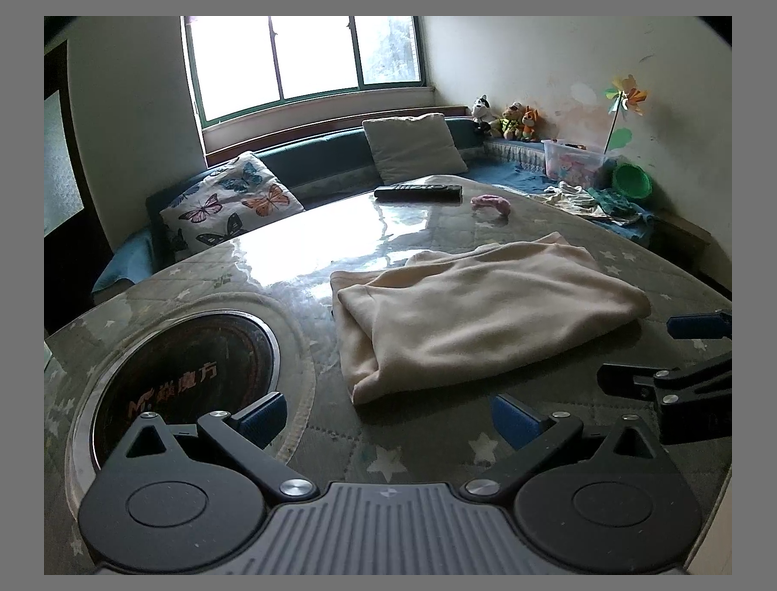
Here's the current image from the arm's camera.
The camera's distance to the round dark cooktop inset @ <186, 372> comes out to 10.5 in.
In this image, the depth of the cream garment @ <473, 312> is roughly 9.7 in.
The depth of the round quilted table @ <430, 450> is 7.2 in.
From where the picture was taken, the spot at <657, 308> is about 9.9 in away.
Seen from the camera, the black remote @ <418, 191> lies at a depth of 21.8 in.
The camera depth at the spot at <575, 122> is 57.5 in.
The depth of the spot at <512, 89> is 67.9 in.
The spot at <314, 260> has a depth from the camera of 15.8 in.
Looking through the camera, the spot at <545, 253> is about 12.1 in away.
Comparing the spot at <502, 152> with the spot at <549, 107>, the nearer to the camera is the spot at <549, 107>.
